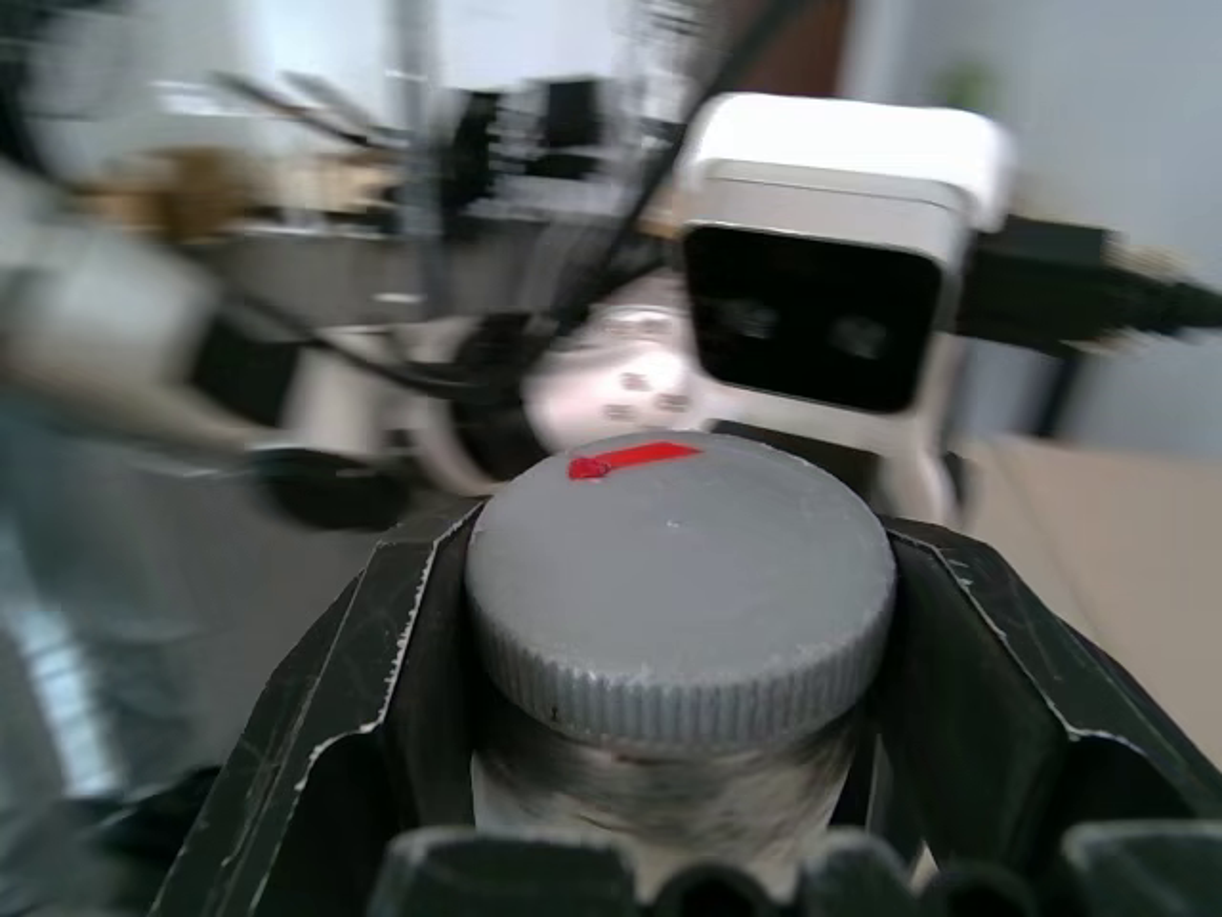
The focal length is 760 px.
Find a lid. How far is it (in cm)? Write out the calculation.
Position in the image: (680, 591)
Edge pixels: (470, 593), (890, 593)
Span in the image = 890 − 470 = 420 px
Real span ≈ 4.3 cm
Distance from the camera = focal length × real span ÷ span in the image = 760 × 4.3 ÷ 420 = 7.8 cm
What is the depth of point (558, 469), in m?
0.10
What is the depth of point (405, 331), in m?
0.29
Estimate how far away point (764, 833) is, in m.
0.08
